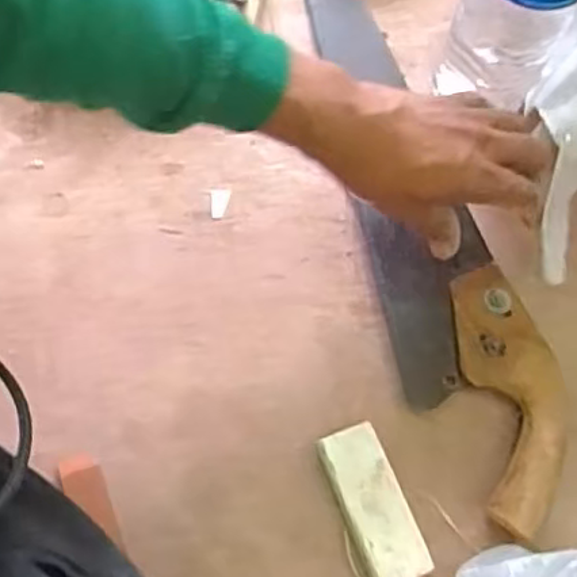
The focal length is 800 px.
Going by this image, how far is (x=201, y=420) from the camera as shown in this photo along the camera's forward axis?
0.558 m

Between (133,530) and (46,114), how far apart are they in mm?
323

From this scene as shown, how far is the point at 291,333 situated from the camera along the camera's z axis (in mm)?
580

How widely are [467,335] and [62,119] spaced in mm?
351

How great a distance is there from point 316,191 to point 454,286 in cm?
12.6

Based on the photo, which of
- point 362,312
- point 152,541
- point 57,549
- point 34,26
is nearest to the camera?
point 34,26

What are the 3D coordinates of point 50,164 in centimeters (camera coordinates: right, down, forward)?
(-18.4, -9.6, 61.0)

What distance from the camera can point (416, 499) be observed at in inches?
21.64

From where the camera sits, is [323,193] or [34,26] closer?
[34,26]

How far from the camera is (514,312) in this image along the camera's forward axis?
1.876 ft

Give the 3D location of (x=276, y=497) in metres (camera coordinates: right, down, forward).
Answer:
(-0.008, 0.140, 0.543)

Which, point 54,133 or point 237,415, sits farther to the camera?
point 54,133

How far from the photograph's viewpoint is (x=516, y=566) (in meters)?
0.475

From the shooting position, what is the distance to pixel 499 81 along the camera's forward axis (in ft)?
1.963

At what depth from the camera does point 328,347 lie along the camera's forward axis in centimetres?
57.8

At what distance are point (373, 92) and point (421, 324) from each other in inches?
7.13

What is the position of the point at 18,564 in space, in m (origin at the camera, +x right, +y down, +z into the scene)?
(-0.131, 0.134, 0.388)

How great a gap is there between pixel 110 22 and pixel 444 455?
1.174 ft

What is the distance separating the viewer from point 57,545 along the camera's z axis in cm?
41.4

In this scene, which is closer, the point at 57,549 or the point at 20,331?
the point at 57,549

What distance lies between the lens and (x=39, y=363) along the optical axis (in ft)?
1.826

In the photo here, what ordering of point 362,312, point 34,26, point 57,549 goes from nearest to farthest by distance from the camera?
point 34,26, point 57,549, point 362,312

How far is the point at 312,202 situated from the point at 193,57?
0.228 metres
